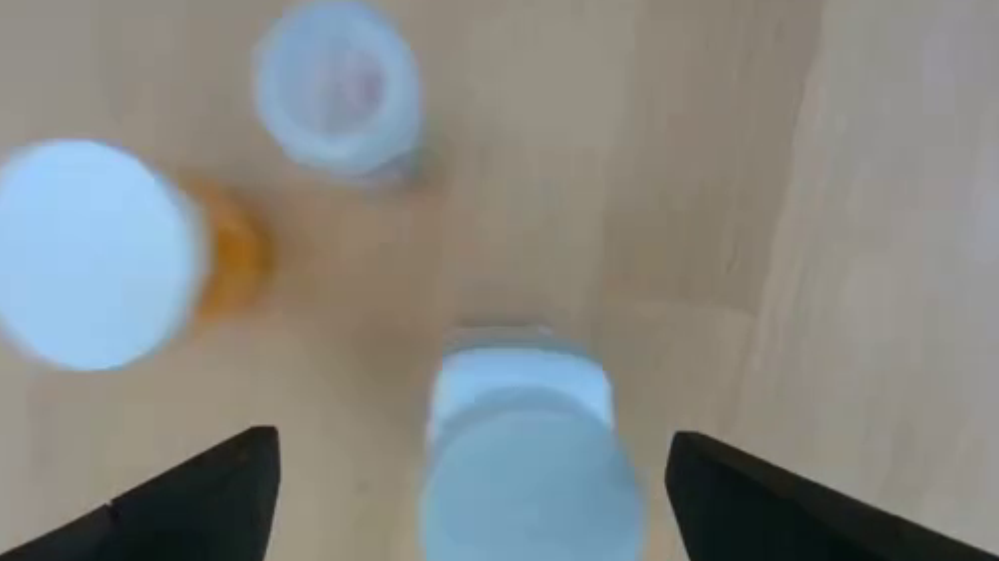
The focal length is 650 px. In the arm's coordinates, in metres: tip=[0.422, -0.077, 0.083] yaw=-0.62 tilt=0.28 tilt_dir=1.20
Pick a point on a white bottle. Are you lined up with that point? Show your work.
White bottle: pixel (533, 525)
Spot straight below the gripper: (476, 466)
Offset right in the image ~ 0.010 m
Offset up in the image ~ -0.010 m
Image right, in the arm's axes = (cos(yaw), sin(yaw)) = (cos(-0.62), sin(-0.62)) = (0.814, -0.581)
Image up, in the arm's axes = (-sin(yaw), cos(yaw)) = (0.581, 0.814)
Move = offset right * image right + offset up * image up = 0.010 * (0.814, -0.581) + (-0.010) * (0.581, 0.814) = (0.002, -0.014) m
Target = tip + move = (0.422, -0.077) + (0.002, -0.014) = (0.424, -0.091) m
Length of the move = sqrt(0.002**2 + (-0.014)**2) = 0.014 m
Lined up (within 0.02 m)? 0.014 < 0.02, so yes
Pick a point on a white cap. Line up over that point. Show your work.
White cap: pixel (87, 239)
Spot straight below the gripper: (476, 466)
Offset right in the image ~ -0.076 m
Offset up in the image ~ 0.039 m
Image right, in the arm's axes = (cos(yaw), sin(yaw)) = (cos(-0.62), sin(-0.62)) = (0.814, -0.581)
Image up, in the arm's axes = (-sin(yaw), cos(yaw)) = (0.581, 0.814)
Move = offset right * image right + offset up * image up = -0.076 * (0.814, -0.581) + 0.039 * (0.581, 0.814) = (-0.039, 0.076) m
Target = tip + move = (0.422, -0.077) + (-0.039, 0.076) = (0.383, -0.001) m
Length of the move = sqrt((-0.039)**2 + 0.076**2) = 0.085 m
Lined up to begin with (within 0.02 m)? 0.085 >= 0.02, so no
